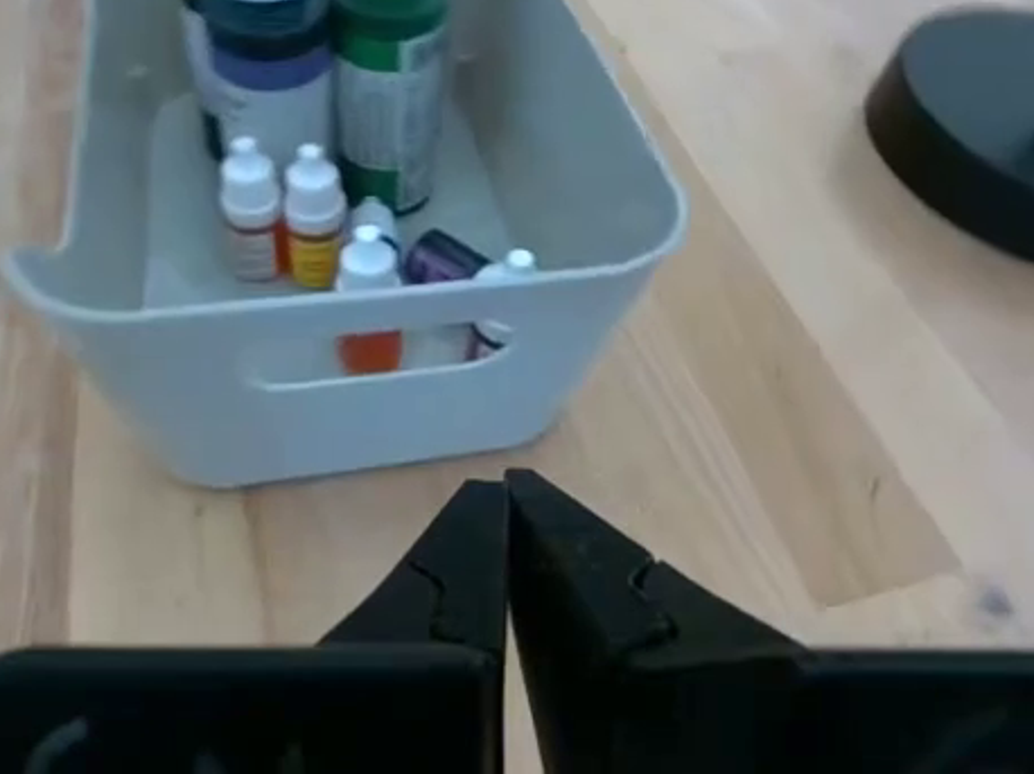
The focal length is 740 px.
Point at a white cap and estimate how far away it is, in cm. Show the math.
Position in the image: (251, 197)
Opposite edges: (250, 138), (250, 229)
Apparent size = 229 - 138 = 91 px
True size ≈ 2.5 cm
Distance from the camera = focal length * true size / apparent size = 740 * 2.5 / 91 = 20.3 cm
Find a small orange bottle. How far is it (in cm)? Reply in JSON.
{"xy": [371, 353], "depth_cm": 19.1}
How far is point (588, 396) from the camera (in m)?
0.225
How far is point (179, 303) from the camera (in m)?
0.232
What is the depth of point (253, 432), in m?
0.170
